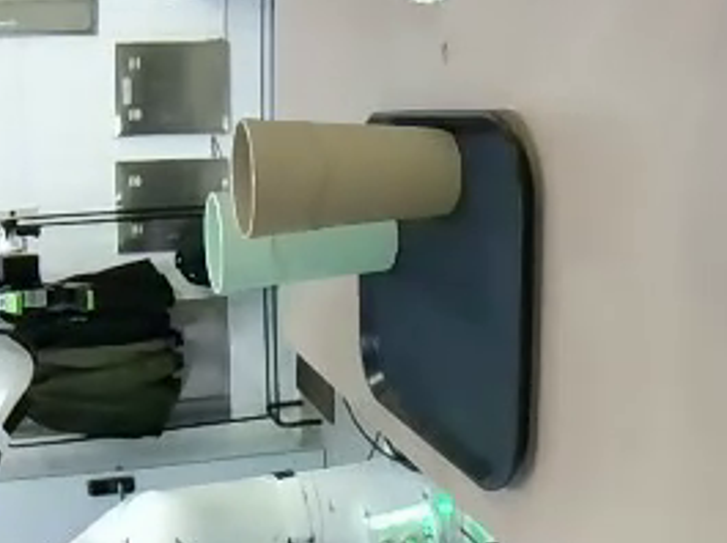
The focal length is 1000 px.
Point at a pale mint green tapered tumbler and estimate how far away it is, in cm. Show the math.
Pixel: (319, 261)
Opposite edges: (204, 244), (396, 244)
Span in the image = 396 - 204 = 192 px
Real span ≈ 16.5 cm
Depth = focal length · real span / span in the image = 1000 · 16.5 / 192 = 85.9 cm
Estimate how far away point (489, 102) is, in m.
0.672
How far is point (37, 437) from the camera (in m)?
4.292
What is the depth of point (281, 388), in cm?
479.6
